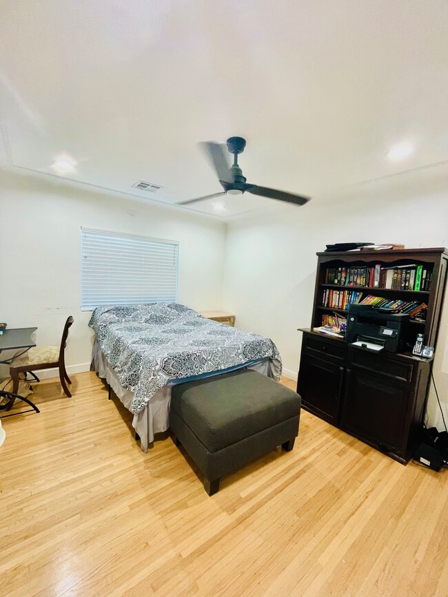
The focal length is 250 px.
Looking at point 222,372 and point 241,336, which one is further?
point 241,336

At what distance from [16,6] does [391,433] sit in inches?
138

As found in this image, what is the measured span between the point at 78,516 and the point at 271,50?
2.79 m

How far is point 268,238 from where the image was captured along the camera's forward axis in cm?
409

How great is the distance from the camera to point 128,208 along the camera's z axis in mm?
3775

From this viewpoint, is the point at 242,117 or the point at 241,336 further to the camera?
the point at 241,336

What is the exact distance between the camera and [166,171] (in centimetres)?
266

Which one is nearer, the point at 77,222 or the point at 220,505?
the point at 220,505

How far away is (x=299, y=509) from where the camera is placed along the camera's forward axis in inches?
64.9

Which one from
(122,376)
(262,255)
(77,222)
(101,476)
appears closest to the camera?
(101,476)

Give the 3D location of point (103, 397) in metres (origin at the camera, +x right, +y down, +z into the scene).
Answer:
(-1.43, 1.18, 2.96)

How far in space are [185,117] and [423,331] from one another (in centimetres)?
267

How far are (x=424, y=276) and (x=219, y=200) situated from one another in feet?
8.21

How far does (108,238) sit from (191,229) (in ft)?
4.61

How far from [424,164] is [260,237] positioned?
2323 millimetres

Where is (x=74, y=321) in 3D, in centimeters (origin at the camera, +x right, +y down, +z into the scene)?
(-209, 33, 350)

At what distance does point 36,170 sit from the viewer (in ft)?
9.33

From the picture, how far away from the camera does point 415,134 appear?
1780mm

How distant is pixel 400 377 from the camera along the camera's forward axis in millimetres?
2102

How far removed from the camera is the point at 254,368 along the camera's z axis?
2.72 m

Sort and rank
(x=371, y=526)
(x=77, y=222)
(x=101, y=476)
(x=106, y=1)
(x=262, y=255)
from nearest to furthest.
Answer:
(x=106, y=1)
(x=371, y=526)
(x=101, y=476)
(x=77, y=222)
(x=262, y=255)

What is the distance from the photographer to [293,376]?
3689mm

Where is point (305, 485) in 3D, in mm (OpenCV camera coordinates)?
(600, 1378, 1834)
